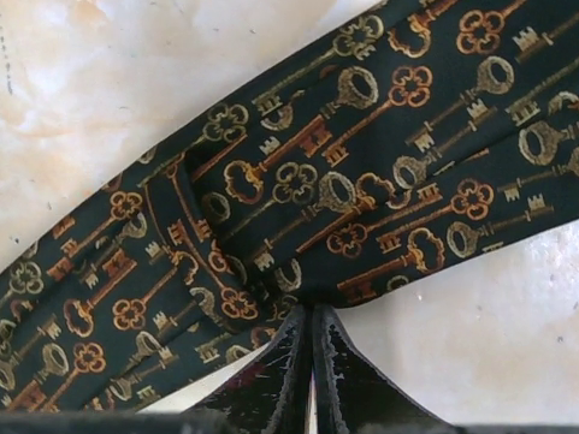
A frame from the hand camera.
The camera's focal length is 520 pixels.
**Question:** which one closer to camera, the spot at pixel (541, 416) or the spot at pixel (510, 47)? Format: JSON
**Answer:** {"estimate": "spot at pixel (510, 47)"}

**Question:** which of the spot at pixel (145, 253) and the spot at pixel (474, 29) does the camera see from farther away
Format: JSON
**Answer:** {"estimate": "spot at pixel (145, 253)"}

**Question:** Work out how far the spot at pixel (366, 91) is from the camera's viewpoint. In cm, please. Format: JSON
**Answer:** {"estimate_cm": 12.7}

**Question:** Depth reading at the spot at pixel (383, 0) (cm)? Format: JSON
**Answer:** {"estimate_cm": 12.8}

